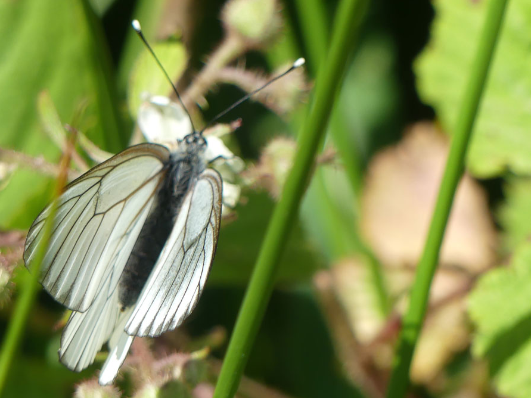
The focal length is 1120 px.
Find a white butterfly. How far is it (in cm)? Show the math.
Location: (132, 246)
Edge pixels: (68, 364), (297, 65)
Apparent size = √((297 - 68)² + (364 - 65)²) = 377 px
Real size ≈ 4.5 cm
Distance = focal length × real size / apparent size = 1120 × 4.5 / 377 = 13.4 cm
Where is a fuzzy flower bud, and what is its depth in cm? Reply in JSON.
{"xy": [255, 14], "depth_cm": 15.3}
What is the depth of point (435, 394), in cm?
20.4
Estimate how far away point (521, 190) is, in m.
0.206
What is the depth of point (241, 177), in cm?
14.7
